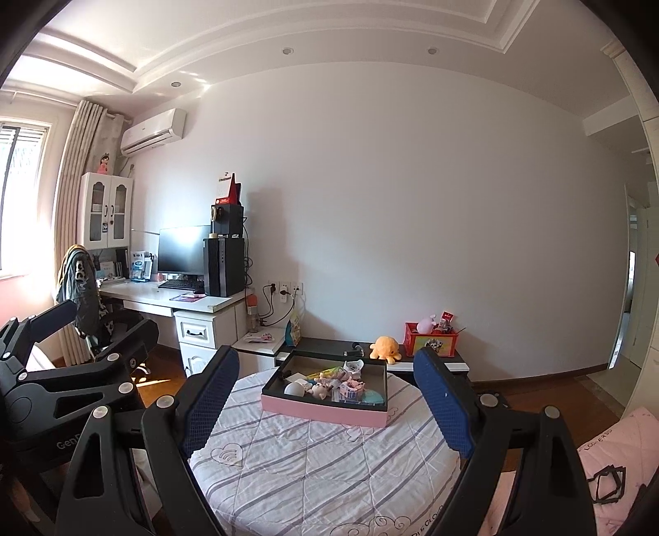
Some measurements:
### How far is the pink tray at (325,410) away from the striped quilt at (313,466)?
Roughly 14cm in a straight line.

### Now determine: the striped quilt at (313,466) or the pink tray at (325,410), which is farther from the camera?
My answer is the pink tray.

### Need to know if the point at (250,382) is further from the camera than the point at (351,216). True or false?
false

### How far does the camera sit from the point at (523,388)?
Somewhere near 154cm.

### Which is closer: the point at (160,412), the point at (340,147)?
Looks like the point at (160,412).

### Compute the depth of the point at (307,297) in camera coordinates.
Estimated at 176cm.

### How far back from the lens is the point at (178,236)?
It's 169cm away.

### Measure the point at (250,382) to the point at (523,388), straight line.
approx 221cm

